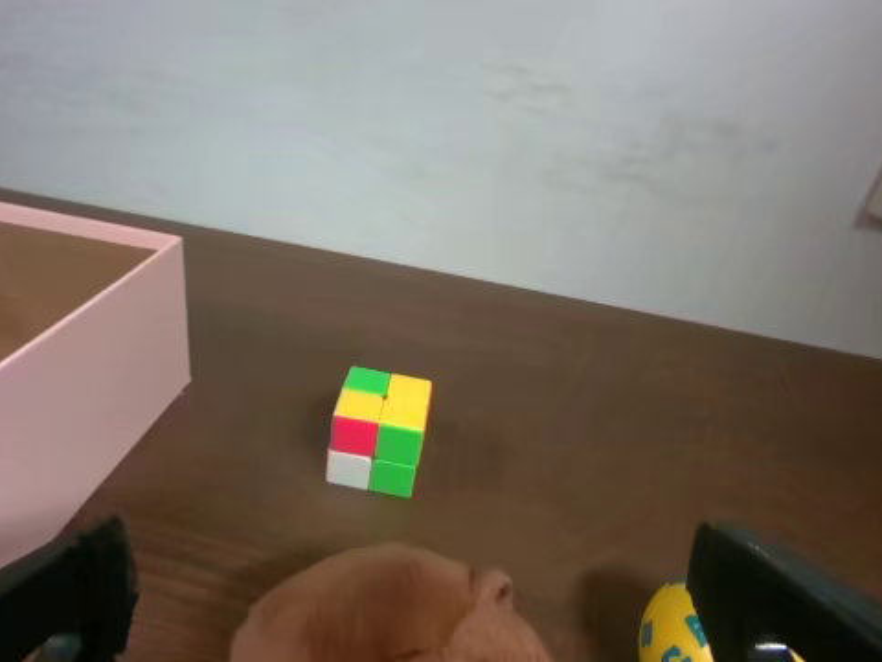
> Need to know the nearer one: the multicolour cube or the brown plush animal.
brown plush animal
> Tell me if the multicolour cube would slide into a 2 cm opening without touching the sides. Write 1 for yes and 0 for no.
0
